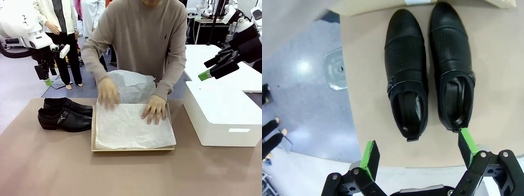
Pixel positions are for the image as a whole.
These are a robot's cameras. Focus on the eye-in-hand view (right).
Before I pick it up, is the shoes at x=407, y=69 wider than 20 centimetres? nope
